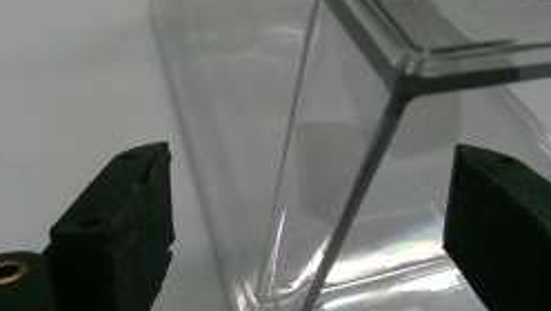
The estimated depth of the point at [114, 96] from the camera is 20.8 centimeters.
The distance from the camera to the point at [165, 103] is 20.9 centimeters.
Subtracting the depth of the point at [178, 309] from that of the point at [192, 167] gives 3.5 centimeters.
